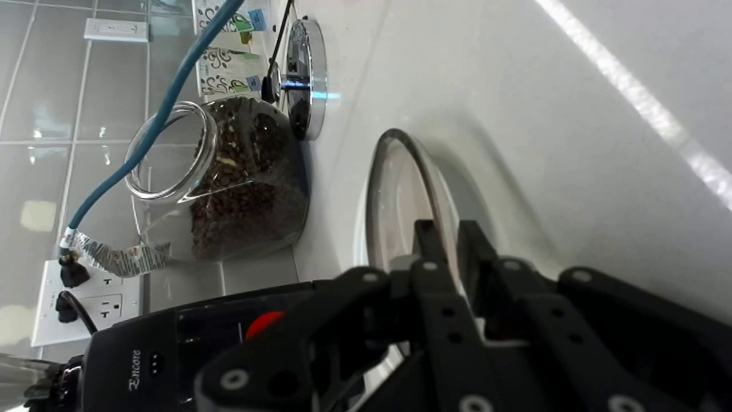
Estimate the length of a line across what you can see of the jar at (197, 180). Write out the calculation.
Physical size ≈ 19.2 cm
Endpoints: (131, 191), (303, 165)
Size in pixels = √((303 − 131)² + (191 − 165)²) = 174 px
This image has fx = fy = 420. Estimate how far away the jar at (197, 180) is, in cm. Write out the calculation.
Distance = focal length × physical size / size in pixels = 420 × 19.2 / 174 = 46.3 cm
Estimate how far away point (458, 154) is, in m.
0.216
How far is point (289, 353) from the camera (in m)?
0.091
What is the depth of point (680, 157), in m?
0.117
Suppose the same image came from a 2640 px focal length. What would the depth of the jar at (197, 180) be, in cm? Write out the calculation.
Distance = focal length × physical size / size in pixels = 2640 × 19.2 / 174 = 291.3 cm
